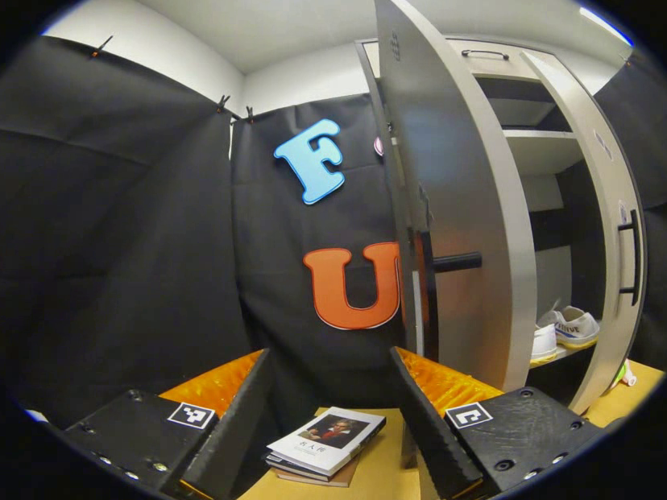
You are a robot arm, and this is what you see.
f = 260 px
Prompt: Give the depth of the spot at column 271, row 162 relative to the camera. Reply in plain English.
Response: In camera coordinates, the spot at column 271, row 162 has a depth of 0.971 metres.

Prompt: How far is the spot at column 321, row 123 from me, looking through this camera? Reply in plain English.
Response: The distance between the lens and the spot at column 321, row 123 is 0.931 metres.

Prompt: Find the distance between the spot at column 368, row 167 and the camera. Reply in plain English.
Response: The spot at column 368, row 167 appears at a camera distance of 0.893 metres.

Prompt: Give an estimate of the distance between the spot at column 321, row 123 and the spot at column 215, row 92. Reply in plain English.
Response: The direct distance between the spot at column 321, row 123 and the spot at column 215, row 92 works out to 0.881 metres.

